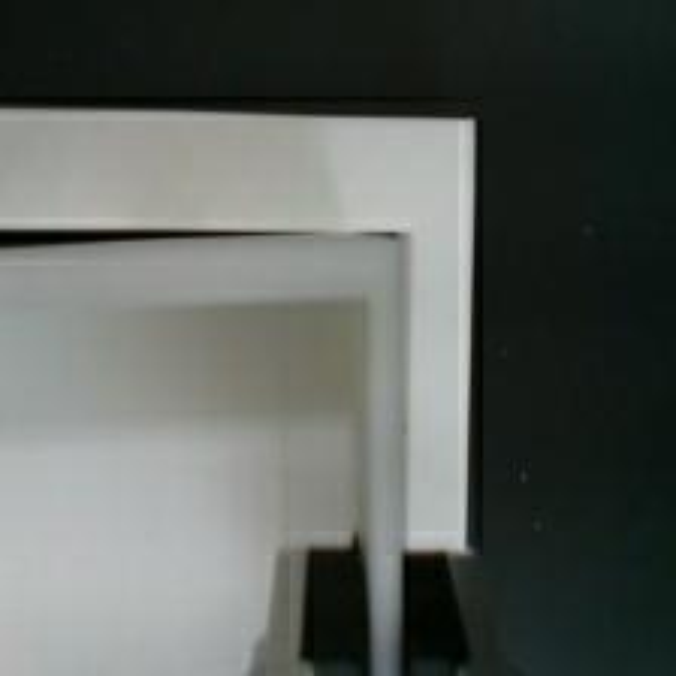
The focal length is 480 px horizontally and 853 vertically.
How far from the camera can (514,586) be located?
19.5 cm

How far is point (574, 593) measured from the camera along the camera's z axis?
197 mm

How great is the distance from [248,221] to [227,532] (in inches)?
2.14

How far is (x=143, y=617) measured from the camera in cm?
14.6

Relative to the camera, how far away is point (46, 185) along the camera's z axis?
14.6cm

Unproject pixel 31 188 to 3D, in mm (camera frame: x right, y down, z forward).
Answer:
(-95, -25, 145)

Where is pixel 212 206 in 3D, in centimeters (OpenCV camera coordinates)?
(-4.1, -2.2, 14.9)

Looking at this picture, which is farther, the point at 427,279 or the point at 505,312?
the point at 505,312

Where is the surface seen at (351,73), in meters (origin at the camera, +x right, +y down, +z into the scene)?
(0.003, -0.054, 0.176)

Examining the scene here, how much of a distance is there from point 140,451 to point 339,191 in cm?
7.5

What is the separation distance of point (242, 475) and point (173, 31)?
9.4 cm

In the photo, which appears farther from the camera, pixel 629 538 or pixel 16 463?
pixel 629 538

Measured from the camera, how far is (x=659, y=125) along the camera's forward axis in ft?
0.608

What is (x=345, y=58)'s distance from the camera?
0.577 ft

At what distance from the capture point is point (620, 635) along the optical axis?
20.0cm

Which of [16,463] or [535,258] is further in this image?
[535,258]

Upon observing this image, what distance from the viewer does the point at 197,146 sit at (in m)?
0.148

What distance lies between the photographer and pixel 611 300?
18.9cm

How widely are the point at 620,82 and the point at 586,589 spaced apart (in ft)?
0.376

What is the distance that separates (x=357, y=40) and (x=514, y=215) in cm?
7.1
